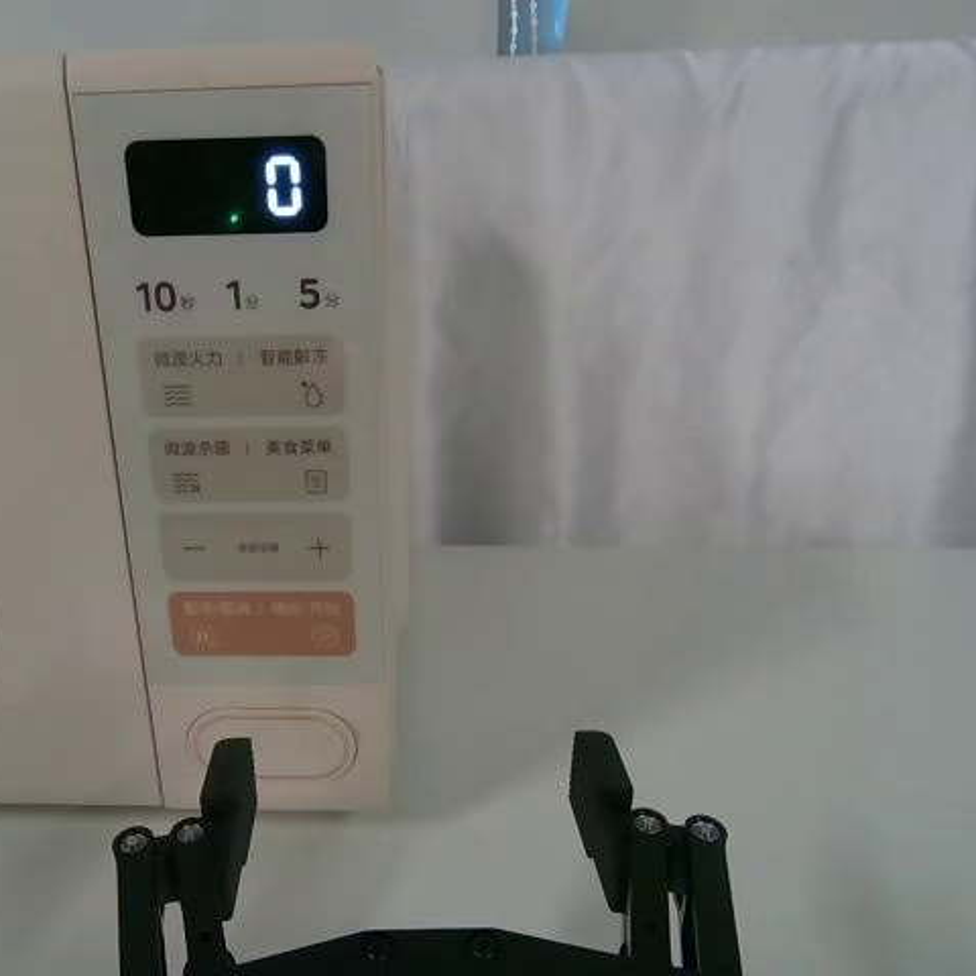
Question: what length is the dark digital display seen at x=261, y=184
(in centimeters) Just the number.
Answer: 5.2

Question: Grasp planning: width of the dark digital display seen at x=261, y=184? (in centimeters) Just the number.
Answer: 2.4

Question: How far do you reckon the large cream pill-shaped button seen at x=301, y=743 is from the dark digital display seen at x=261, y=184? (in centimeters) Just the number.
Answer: 17.7

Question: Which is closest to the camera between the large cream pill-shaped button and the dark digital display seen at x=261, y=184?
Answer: dark digital display

